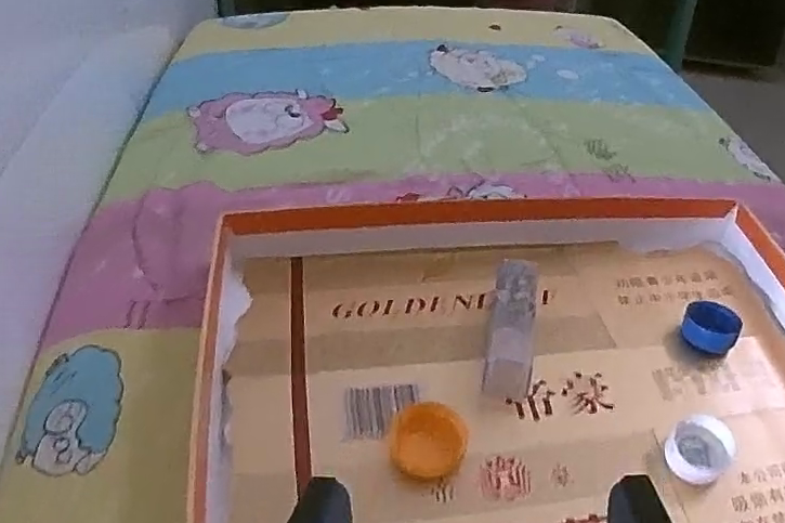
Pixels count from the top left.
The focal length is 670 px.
Should a person facing the camera turn right to look at the blue cap seen at 710,328?
(1) yes (2) no
(2) no
If the image were rotated 180 degrees, which side of the small orange cap seen at 428,435 would the blue cap seen at 710,328 be on, left or right?
(1) right (2) left
(2) left
Suppose you tipped the photo onto its side so its top edge faced right. Which of the small orange cap seen at 428,435 or the blue cap seen at 710,328 would sit nearer the right edge?
(1) the small orange cap (2) the blue cap
(2) the blue cap
